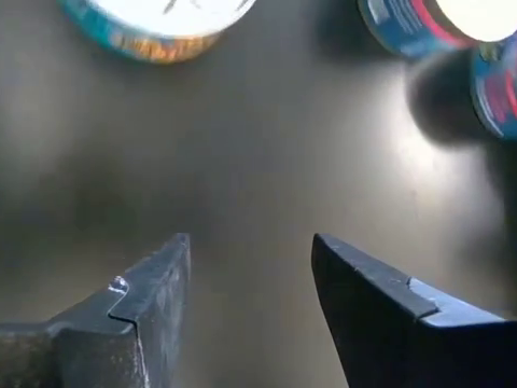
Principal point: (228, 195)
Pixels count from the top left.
Along the camera axes (x right, y down, z forward), how far is the lid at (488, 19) from the camera in each direction? Give signed values in centimeters.
(12.6, -8.4, 16.7)
